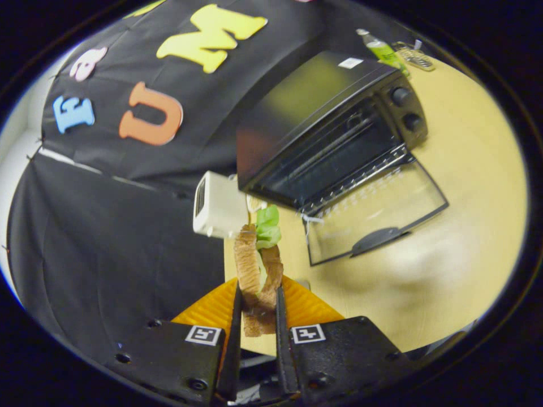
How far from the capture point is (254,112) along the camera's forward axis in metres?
0.388

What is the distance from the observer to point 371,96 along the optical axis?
173mm

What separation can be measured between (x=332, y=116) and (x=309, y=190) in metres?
0.199

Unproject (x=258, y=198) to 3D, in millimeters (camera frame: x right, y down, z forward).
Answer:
(-24, -11, 330)

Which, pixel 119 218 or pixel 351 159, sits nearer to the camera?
pixel 351 159

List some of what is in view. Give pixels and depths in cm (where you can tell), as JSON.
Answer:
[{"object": "wooden table", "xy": [469, 186]}, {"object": "ridged orange mat", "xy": [305, 306], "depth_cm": 9.1}, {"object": "sandwich", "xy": [259, 265]}, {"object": "toaster oven", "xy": [338, 129]}]

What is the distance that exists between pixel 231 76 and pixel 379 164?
1.993ft

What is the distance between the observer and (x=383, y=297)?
0.237 meters

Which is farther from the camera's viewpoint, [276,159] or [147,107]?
[147,107]

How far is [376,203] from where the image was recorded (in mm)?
317

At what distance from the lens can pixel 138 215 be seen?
79.2 centimetres

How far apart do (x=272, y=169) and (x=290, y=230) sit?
25.5 cm

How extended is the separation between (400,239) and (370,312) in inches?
6.48

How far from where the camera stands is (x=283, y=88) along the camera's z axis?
328mm

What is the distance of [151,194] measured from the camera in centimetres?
89.9

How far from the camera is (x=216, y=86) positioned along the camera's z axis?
0.528 meters

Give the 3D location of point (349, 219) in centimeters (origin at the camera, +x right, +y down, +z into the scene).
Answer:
(16.3, 3.8, 35.6)
